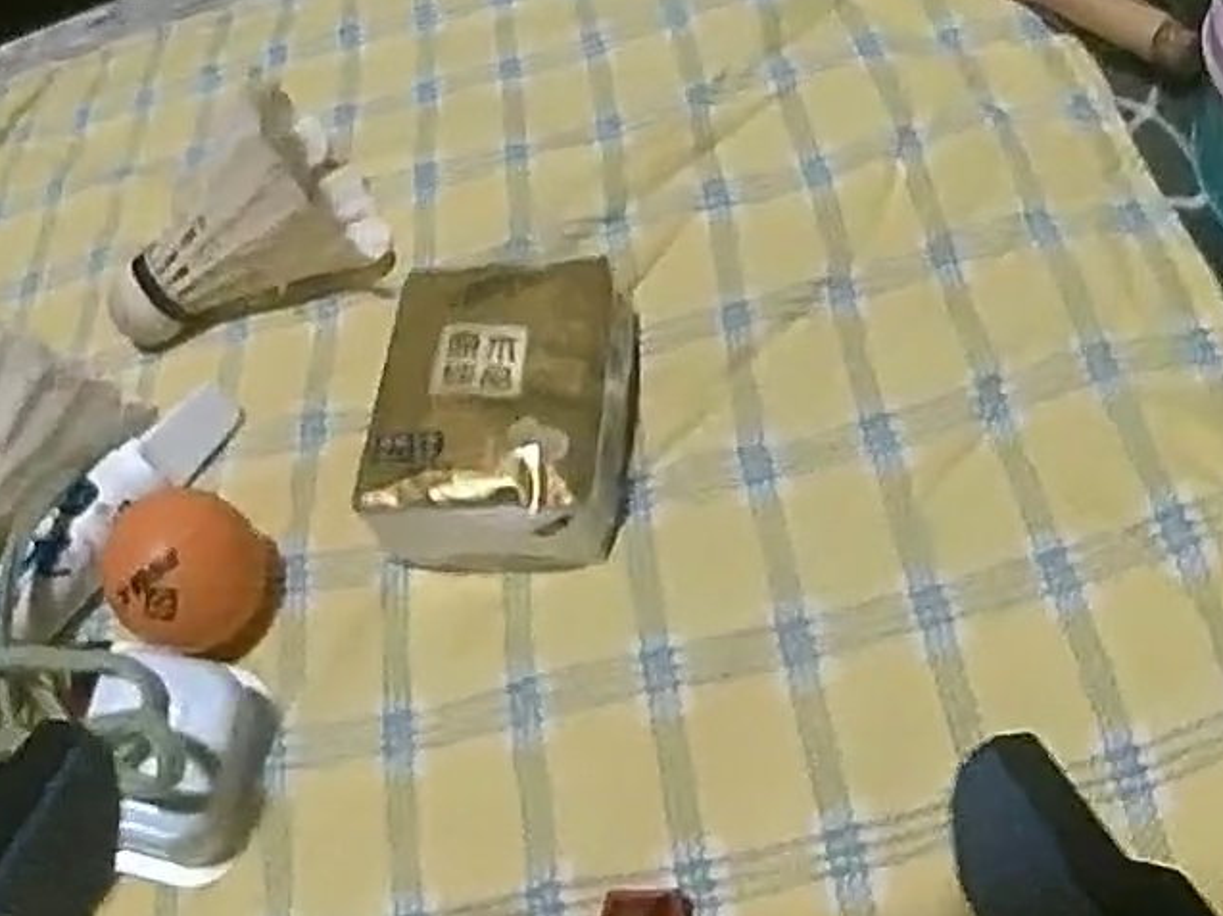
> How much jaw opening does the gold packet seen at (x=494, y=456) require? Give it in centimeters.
Around 5.8 centimeters across.
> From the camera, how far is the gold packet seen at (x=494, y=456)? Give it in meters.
Looks like 0.252 meters.
